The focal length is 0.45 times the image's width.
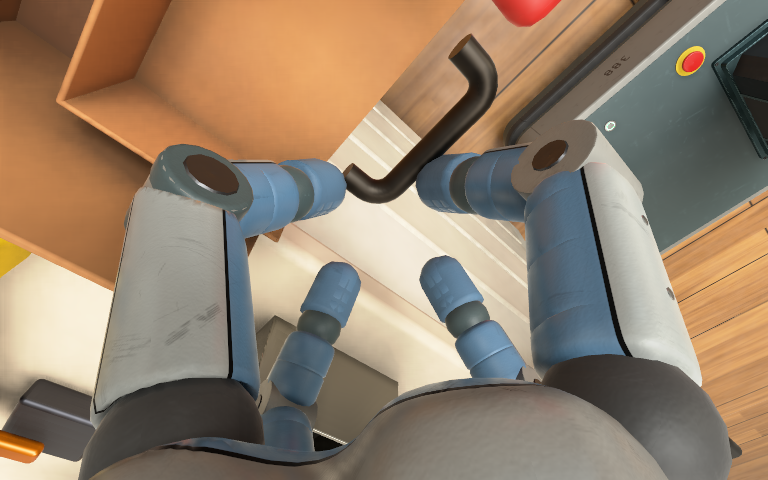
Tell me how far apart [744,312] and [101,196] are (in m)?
1.932

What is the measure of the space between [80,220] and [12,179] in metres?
0.019

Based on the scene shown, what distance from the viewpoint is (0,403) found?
28.1cm

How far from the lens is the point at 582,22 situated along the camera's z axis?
32.15 inches

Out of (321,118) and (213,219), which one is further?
(321,118)

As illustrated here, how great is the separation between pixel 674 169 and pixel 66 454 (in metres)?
1.032

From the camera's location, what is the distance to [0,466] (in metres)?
0.337

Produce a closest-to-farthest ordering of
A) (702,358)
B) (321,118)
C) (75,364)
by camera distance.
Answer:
(321,118) → (75,364) → (702,358)

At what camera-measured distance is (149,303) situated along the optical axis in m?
0.055

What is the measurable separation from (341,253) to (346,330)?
6.3 centimetres

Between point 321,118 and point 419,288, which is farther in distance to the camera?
point 419,288

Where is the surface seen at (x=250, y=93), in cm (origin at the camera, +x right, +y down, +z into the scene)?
(-5.4, -6.0, 14.6)

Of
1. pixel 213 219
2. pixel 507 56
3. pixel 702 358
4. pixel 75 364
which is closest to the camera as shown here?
pixel 213 219

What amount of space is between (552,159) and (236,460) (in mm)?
79

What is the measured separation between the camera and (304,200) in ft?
0.375

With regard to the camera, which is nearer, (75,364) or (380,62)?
(380,62)

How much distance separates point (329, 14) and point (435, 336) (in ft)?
0.671

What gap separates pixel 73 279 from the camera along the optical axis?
0.213 m

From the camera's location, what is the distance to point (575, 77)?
0.781m

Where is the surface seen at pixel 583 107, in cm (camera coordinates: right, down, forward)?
(38.5, -25.6, 69.1)

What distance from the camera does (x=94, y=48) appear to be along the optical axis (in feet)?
0.349

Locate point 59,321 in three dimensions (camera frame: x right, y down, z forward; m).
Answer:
(-0.210, 0.053, 0.232)

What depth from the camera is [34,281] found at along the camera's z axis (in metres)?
0.213
